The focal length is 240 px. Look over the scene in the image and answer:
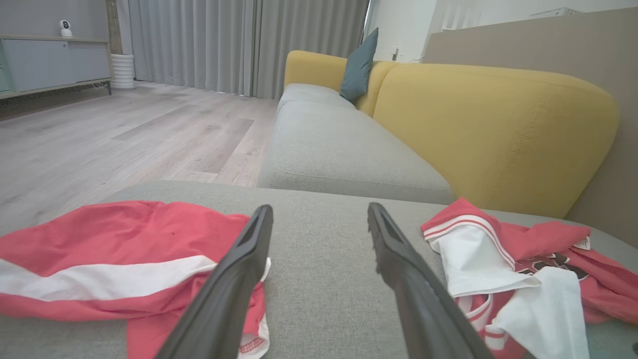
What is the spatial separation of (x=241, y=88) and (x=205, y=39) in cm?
72.7

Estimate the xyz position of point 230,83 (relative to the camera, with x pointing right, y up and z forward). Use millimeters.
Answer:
(-1239, 1502, 3378)

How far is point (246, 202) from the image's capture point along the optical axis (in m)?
0.40

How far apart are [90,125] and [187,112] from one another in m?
0.76

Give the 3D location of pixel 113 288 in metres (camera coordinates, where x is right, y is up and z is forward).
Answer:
(-0.173, -0.083, 0.198)

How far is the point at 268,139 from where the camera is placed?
187.6 cm

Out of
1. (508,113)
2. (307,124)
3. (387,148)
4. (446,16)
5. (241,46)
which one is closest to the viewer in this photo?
(508,113)

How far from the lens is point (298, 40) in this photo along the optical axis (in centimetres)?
323.0

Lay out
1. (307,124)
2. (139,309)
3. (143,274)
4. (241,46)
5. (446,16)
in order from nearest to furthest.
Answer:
(139,309) < (143,274) < (307,124) < (446,16) < (241,46)

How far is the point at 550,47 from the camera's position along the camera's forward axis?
806 mm

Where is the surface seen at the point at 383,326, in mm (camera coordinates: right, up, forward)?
(61, -130, 229)

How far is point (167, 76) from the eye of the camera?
3270mm

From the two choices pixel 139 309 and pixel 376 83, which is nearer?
pixel 139 309

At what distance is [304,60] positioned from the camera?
101.15 inches

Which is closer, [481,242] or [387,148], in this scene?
[481,242]

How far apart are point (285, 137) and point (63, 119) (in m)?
1.86

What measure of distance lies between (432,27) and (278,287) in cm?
195.6

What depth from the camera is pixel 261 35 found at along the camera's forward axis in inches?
124.55

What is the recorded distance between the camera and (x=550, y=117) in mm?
546

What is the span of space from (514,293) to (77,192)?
1.36 meters

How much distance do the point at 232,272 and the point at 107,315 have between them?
7.94 inches

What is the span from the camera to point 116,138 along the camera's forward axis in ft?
4.75

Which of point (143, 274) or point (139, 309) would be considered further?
point (143, 274)
